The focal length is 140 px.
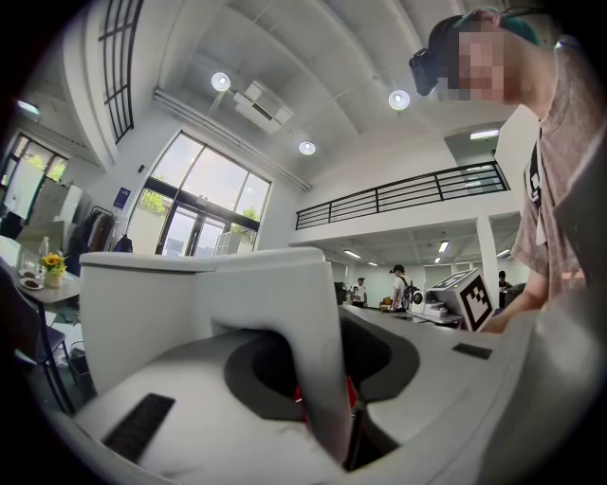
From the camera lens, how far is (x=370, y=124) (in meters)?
3.86

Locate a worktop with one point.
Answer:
[57,290]

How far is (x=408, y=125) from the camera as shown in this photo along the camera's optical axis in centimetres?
333.6

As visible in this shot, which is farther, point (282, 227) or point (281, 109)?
point (282, 227)

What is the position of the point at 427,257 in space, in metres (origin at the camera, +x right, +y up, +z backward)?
(4.579, -0.710, -4.704)

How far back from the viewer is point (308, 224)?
16.690ft

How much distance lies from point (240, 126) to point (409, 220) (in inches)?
214.48

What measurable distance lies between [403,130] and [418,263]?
555.4cm

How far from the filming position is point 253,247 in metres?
4.40

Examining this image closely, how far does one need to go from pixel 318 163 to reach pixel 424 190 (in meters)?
4.10

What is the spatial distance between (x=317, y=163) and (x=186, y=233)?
5.22 m

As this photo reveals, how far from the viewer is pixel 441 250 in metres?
3.76

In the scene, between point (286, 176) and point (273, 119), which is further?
point (286, 176)

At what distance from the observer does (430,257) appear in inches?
181.89

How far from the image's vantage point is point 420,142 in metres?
3.08

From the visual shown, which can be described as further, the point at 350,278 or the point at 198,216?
the point at 350,278

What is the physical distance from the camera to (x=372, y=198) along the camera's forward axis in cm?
373.6

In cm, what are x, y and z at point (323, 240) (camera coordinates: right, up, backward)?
(40.6, -2.7, -437.9)

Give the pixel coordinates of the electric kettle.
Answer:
(142, 314)
